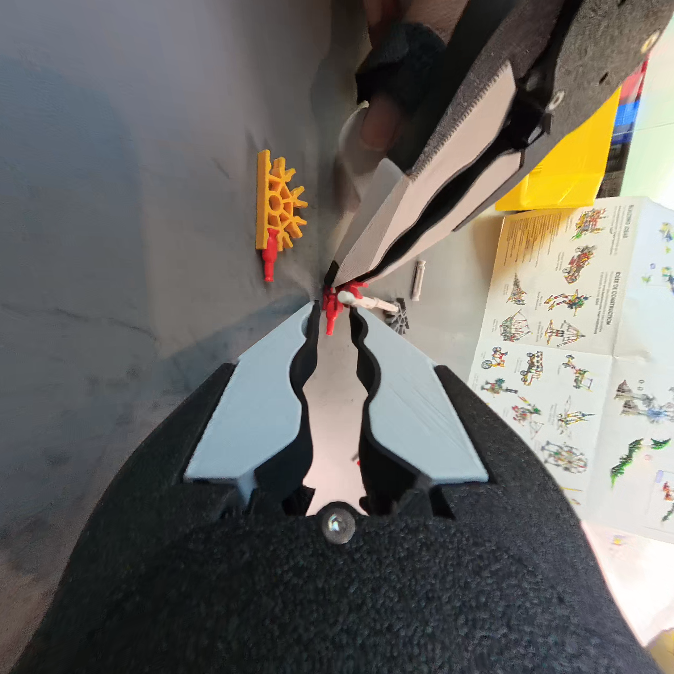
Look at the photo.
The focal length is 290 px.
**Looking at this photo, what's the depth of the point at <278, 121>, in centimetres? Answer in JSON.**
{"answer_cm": 12.3}

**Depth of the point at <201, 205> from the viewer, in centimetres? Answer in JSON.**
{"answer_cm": 10.5}

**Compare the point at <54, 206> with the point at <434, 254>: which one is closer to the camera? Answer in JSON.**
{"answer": "point at <54, 206>"}

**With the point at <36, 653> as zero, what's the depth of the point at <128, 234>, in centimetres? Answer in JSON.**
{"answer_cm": 4.9}

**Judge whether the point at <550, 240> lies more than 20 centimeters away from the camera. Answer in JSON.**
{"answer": true}

